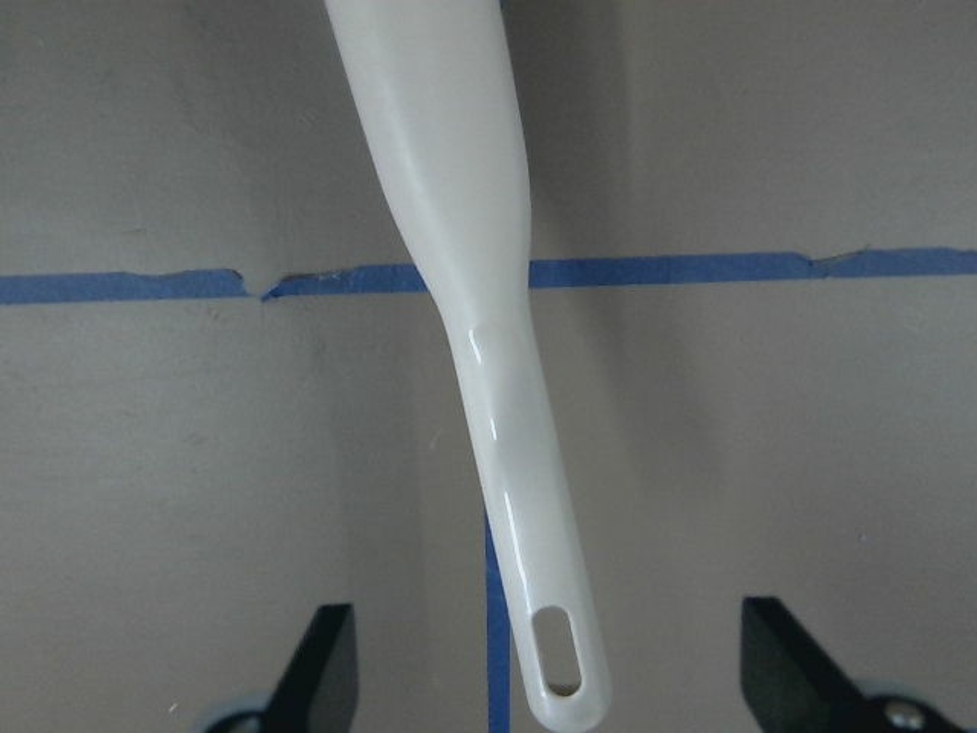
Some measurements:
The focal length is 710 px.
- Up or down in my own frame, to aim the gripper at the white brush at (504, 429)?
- Up.
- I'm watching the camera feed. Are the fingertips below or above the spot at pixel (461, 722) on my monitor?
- Above.
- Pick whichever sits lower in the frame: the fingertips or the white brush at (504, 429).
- The fingertips.
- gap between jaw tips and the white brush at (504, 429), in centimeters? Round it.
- 5 centimeters.
